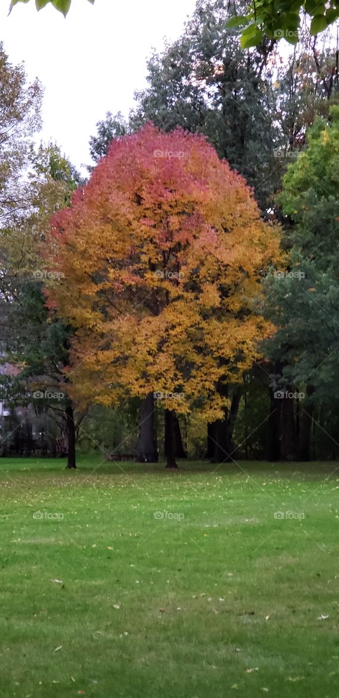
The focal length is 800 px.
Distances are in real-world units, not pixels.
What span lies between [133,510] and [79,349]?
488 inches

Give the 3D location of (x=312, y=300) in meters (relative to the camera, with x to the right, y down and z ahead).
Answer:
(4.43, -1.50, 24.93)

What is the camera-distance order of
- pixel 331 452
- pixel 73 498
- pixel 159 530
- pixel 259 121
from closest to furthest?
pixel 159 530, pixel 73 498, pixel 259 121, pixel 331 452

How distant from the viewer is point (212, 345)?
2709 centimetres

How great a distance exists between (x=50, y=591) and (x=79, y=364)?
18.8 meters

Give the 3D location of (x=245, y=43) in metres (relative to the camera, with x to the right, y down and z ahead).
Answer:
(0.59, -2.38, 6.31)

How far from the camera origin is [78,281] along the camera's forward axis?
2753 cm

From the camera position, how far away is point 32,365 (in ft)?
97.5

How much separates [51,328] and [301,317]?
969cm

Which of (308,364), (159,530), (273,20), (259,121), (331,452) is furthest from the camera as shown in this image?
(331,452)

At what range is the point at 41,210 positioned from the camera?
77.6 feet

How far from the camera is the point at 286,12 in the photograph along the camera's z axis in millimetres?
6393

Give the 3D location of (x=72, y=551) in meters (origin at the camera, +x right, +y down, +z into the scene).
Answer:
(-1.39, 2.89, 11.47)

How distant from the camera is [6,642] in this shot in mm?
7020

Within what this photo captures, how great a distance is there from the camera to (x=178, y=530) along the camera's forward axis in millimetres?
13249

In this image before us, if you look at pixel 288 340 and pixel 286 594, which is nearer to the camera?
pixel 286 594

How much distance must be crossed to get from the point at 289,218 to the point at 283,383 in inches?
346

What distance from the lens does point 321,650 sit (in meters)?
6.57

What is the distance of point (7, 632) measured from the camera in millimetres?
7337

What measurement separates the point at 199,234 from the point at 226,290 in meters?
2.95

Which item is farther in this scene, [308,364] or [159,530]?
[308,364]

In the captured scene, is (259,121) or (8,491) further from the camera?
(259,121)

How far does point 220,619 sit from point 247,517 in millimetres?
7209
